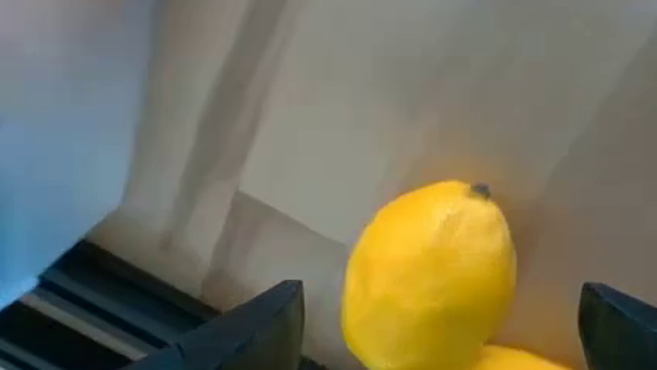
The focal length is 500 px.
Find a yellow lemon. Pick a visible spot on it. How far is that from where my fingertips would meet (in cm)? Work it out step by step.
Where the fingertips would meet: pixel (447, 304), depth ~ 11.0 cm
Yellow lemon: pixel (432, 263), depth ~ 14.0 cm
Forward = object depth - fingertip depth = 14.0 - 11.0 = 3.0 cm
Right of the fingertips ~ -0.1 cm
Down from the fingertips ~ -0.6 cm
Distance = sqrt(forward**2 + right**2 + down**2) = sqrt(3.0**2 + (-0.1)**2 + (-0.6)**2) = 3.1 cm
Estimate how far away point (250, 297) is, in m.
0.208
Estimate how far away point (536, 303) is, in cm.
18.3
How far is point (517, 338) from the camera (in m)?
0.191
